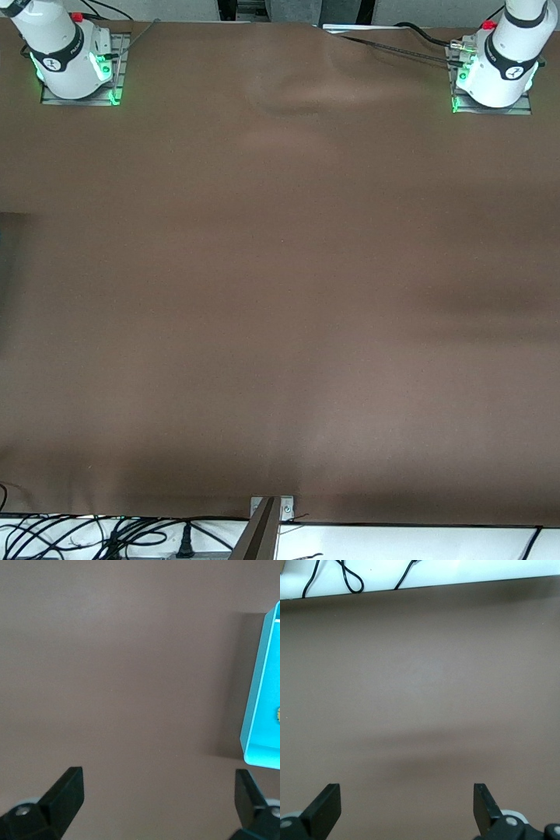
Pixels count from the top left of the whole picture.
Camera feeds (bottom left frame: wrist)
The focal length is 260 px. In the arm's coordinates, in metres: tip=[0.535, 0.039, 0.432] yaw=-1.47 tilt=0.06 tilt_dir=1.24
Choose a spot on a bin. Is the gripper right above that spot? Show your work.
Bin: pixel (255, 699)
Going straight down, the gripper lands at: (182, 689)
Error right in the picture ~ 0.143 m
Error up in the picture ~ -0.009 m
Picture right, in the arm's axes = (cos(yaw), sin(yaw)) = (cos(-1.47), sin(-1.47)) = (0.101, -0.995)
Picture up, in the arm's axes = (-sin(yaw), cos(yaw)) = (0.995, 0.101)
Move = error right * picture right + error up * picture up = 0.143 * (0.101, -0.995) + (-0.009) * (0.995, 0.101) = (0.005, -0.143) m
Goal = tip + move = (0.535, 0.039) + (0.005, -0.143) = (0.540, -0.104) m
Length of the move = sqrt(0.005**2 + (-0.143)**2) = 0.143 m
Lined up (within 0.02 m)? 0.143 >= 0.02, so no
